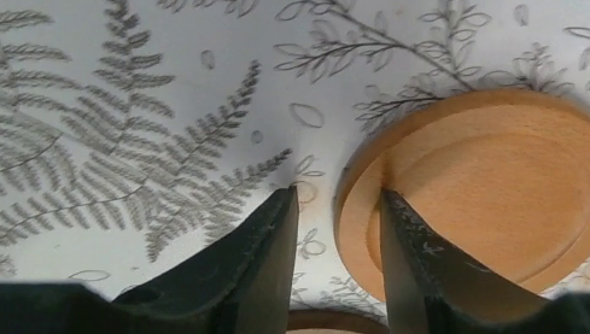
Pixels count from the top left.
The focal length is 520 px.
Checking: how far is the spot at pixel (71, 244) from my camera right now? 16.7 cm
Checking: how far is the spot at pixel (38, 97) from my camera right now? 13.5 cm
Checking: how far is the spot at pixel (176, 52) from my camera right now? 12.8 cm
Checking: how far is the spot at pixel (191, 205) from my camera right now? 15.8 cm
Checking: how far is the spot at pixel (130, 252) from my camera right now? 17.0 cm
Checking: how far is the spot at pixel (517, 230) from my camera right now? 16.2 cm
